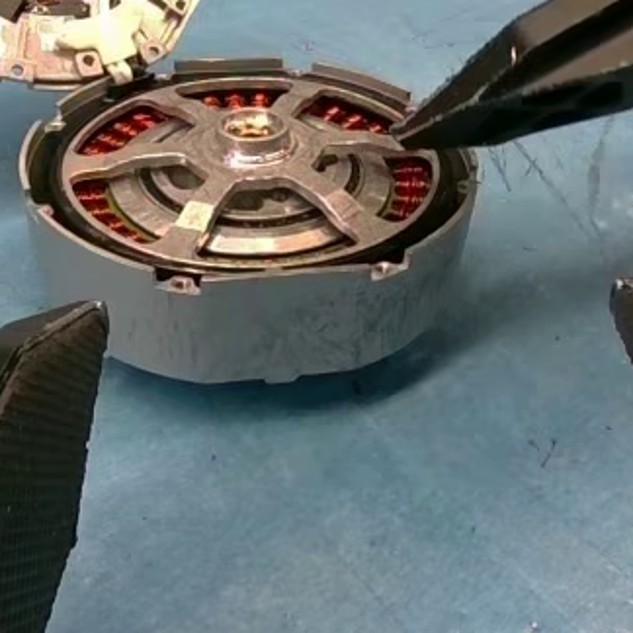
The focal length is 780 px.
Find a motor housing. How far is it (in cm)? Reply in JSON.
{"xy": [247, 305], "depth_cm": 13.3}
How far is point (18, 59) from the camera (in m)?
0.18
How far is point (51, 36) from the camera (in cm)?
18.2
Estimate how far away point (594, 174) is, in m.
0.22
